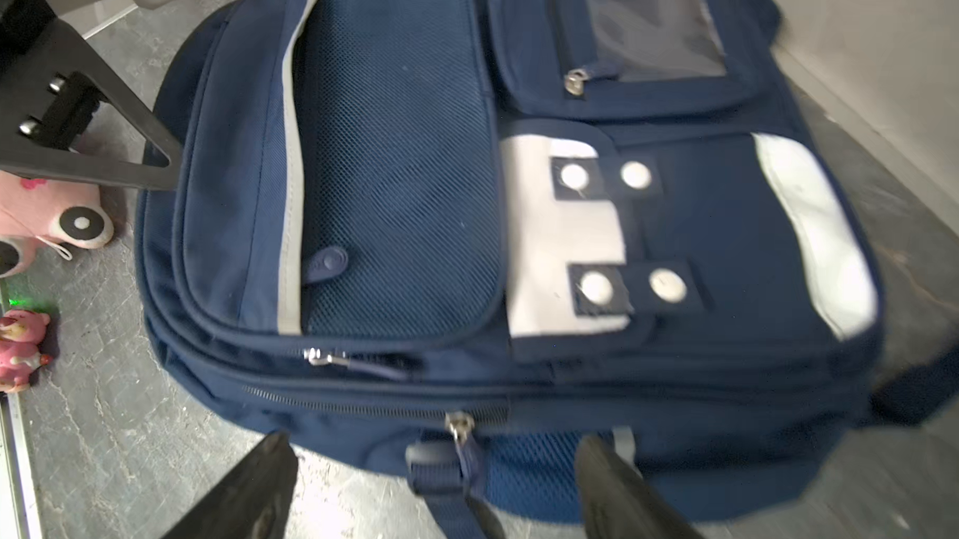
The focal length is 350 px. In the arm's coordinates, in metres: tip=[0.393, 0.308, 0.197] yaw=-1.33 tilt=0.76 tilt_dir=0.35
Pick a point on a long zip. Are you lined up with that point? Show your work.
Long zip: pixel (366, 405)
Where the gripper would land if lowered straight down: (446, 409)
Offset right in the image ≈ -0.037 m
Offset up in the image ≈ 0.002 m
Image right, in the arm's axes = (cos(yaw), sin(yaw)) = (cos(-1.33), sin(-1.33)) = (0.238, -0.971)
Image up, in the arm's axes = (-sin(yaw), cos(yaw)) = (0.971, 0.238)
Move = offset right * image right + offset up * image up = -0.037 * (0.238, -0.971) + 0.002 * (0.971, 0.238) = (-0.007, 0.036) m
New position = tip + move = (0.393, 0.308) + (-0.007, 0.036) = (0.386, 0.344) m
Length of the move = sqrt((-0.007)^2 + 0.036^2) = 0.037 m
Lined up (within 0.02 m)? 0.037 >= 0.02, so no
